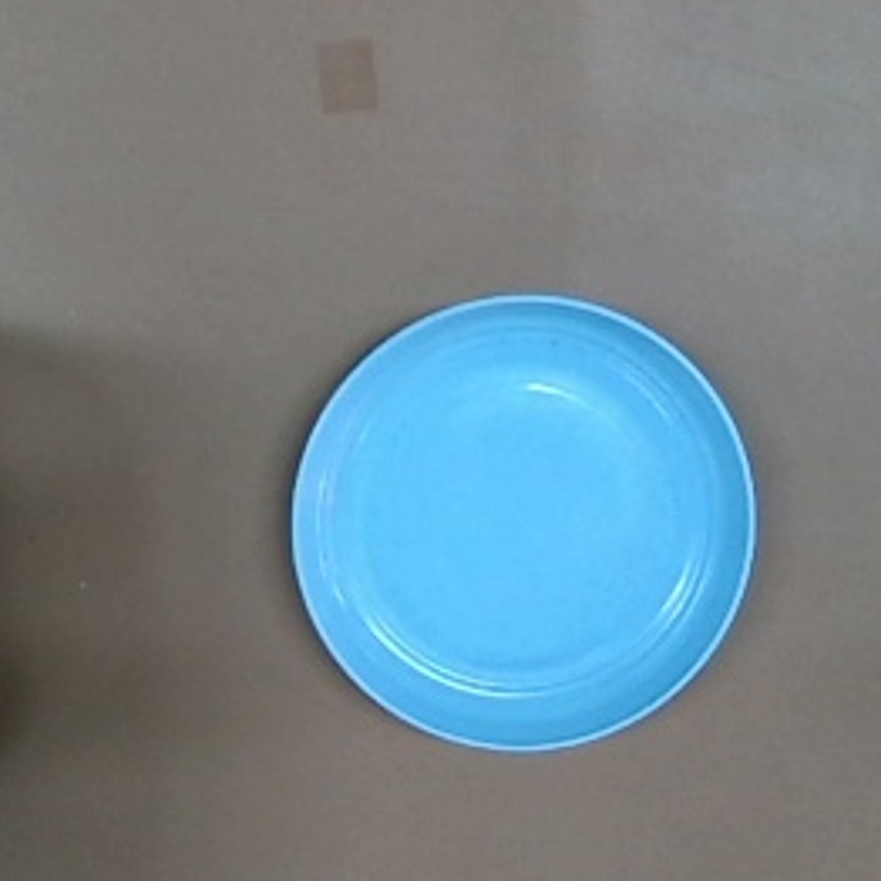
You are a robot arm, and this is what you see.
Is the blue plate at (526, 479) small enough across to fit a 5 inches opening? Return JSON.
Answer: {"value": false}
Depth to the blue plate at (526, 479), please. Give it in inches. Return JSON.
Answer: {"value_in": 22.6}
